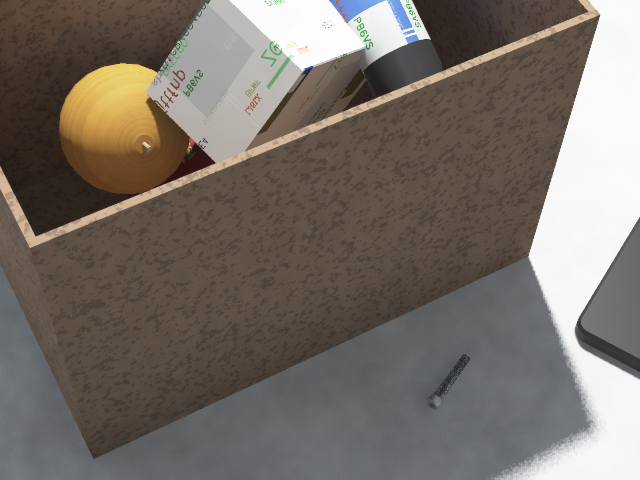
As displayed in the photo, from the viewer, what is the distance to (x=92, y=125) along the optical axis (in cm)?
68.8

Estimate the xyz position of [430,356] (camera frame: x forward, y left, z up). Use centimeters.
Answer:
(76.7, -6.7, -7.1)

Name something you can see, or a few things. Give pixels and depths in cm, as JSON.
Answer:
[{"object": "box", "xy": [258, 72], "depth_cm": 65.1}]

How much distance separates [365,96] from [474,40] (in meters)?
0.141

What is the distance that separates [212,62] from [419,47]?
0.382 ft

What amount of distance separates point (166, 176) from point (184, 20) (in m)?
0.115

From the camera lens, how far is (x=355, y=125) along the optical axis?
1.947 ft

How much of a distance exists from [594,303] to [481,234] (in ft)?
0.289

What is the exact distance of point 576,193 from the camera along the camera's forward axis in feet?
2.748

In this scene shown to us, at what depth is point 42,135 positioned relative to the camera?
0.794 metres

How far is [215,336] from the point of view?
2.243ft

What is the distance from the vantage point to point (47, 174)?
0.825m

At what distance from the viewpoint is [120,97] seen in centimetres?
68.9

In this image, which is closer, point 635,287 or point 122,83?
point 122,83

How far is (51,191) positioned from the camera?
824 millimetres

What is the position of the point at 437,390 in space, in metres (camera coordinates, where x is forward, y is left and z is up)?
(0.746, -0.069, -0.089)

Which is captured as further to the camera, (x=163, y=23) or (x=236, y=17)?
(x=163, y=23)
